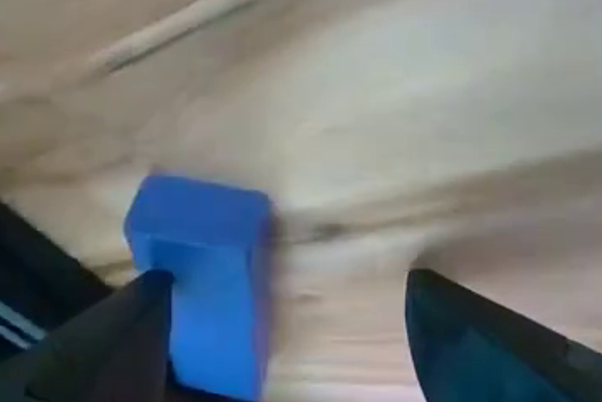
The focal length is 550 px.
If I wanted my jaws lined up with the purple block located at column 204, row 290, how far would I slide sideways? Measure in metres.

Probably 0.018 metres to the left.

Up or down from the gripper's aim in the wrist cam: how far to the purple block located at column 204, row 290? Measure in metres.

0.004 metres up.

